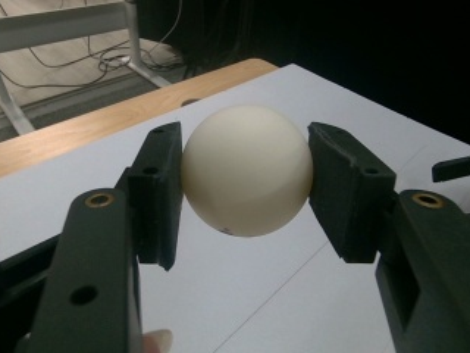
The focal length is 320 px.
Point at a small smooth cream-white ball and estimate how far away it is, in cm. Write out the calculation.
Location: (247, 165)
Edges: (247, 105), (247, 236)
Span in the image = 236 - 105 = 131 px
Physical span ≈ 4.2 cm
Depth = focal length × physical span / span in the image = 320 × 4.2 / 131 = 10.3 cm
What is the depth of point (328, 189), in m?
0.094
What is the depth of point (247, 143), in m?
0.096
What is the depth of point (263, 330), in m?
0.260
